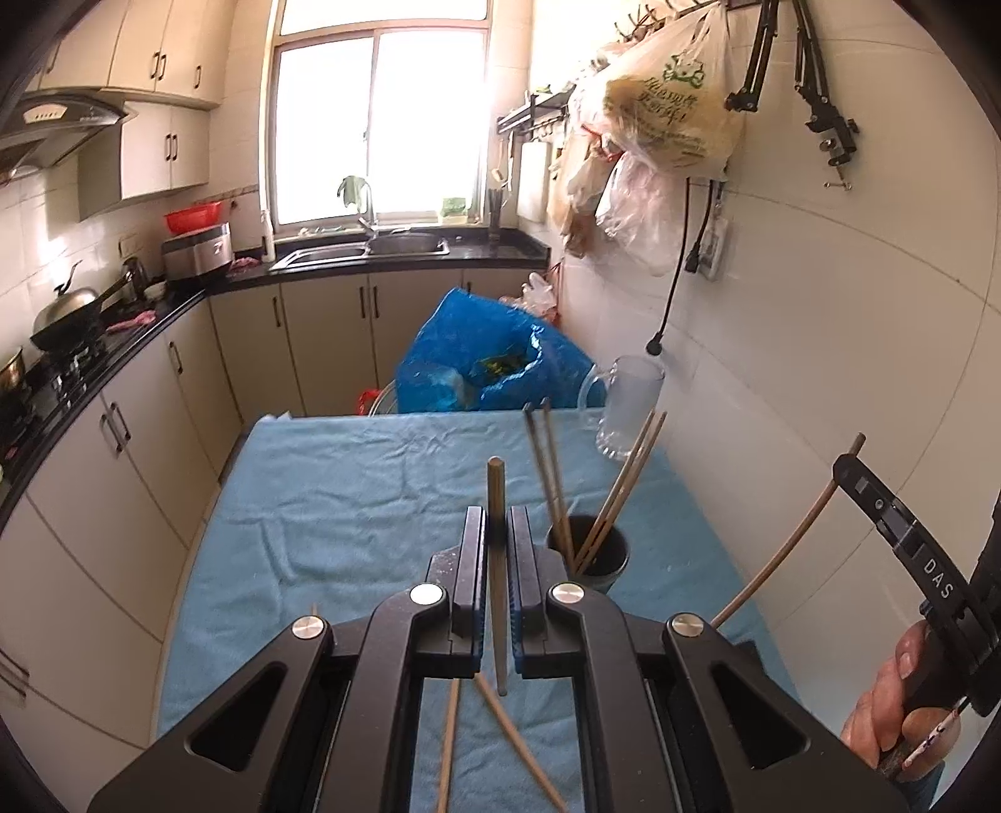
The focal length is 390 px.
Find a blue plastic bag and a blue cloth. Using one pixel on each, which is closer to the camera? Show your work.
Blue plastic bag: at (481, 354), depth ≈ 91.7 cm
Blue cloth: at (331, 512), depth ≈ 46.5 cm
Depths: 46.5 < 91.7
Closer: blue cloth
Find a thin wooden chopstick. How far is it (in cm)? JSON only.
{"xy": [508, 727], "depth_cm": 26.5}
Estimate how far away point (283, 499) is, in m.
0.469
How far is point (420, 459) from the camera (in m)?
0.567
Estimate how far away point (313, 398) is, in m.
1.603
